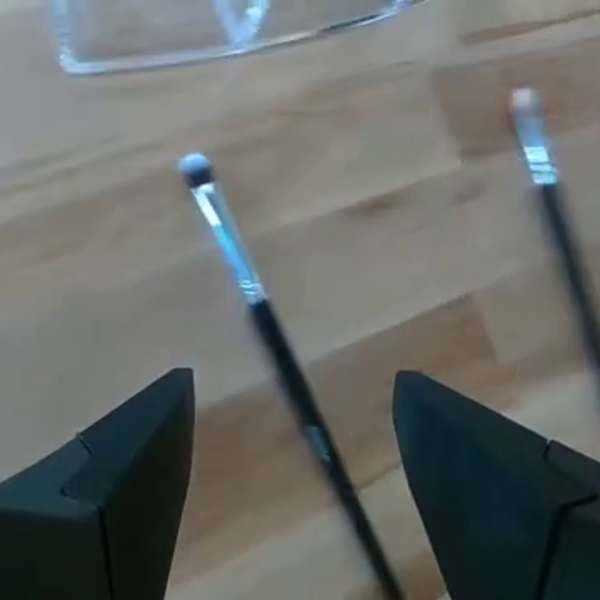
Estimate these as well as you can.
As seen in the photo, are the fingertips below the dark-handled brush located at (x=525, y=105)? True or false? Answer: True.
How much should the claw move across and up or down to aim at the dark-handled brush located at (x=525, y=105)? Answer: 9.7 cm right and 5.7 cm up.
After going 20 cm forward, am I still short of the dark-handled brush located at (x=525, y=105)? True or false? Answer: False.
